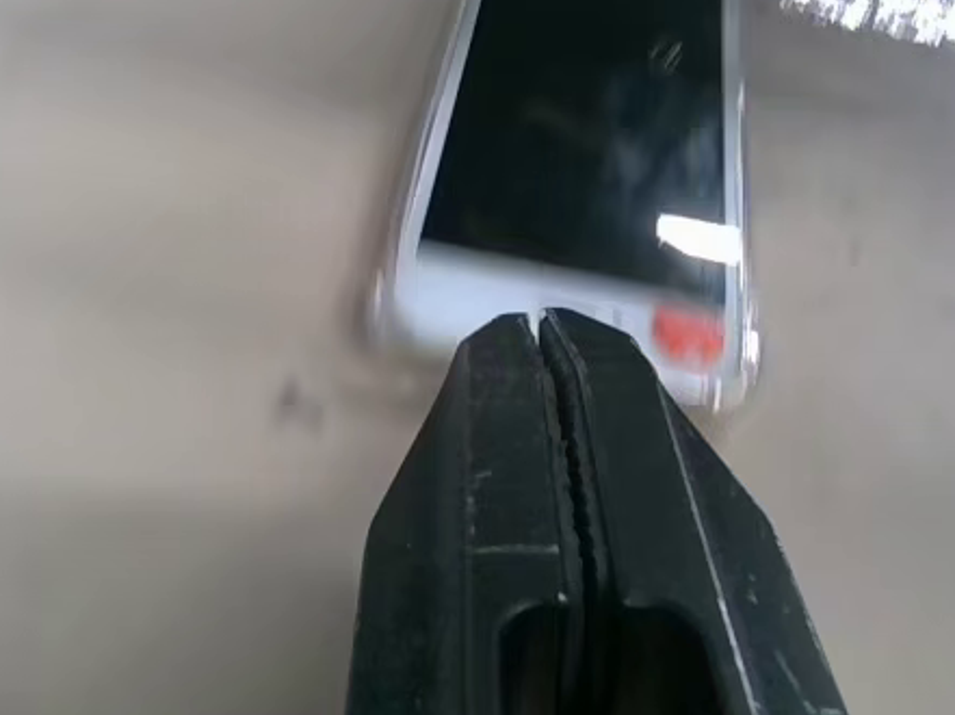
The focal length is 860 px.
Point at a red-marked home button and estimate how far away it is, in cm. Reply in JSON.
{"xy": [689, 339], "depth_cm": 12.7}
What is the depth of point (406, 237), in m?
0.135
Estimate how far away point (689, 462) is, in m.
0.067
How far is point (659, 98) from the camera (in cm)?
16.0
